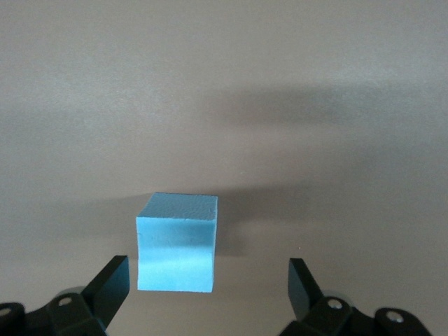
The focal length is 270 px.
the spot at (346,172) distance from lens (mm) = 245
the blue block at (175,246) vs the spot at (305,249) nearer = blue block at (175,246)
measured depth of the spot at (376,32) (mm) = 219
depth to the spot at (402,214) (mm) = 256
true distance the spot at (67,107) to the blue block at (175,246) (mm) = 149
the spot at (67,107) distance from viewpoint (mm) = 227
the spot at (338,22) distance from lens (mm) = 217
viewer distance to the spot at (25,120) (mm) = 229
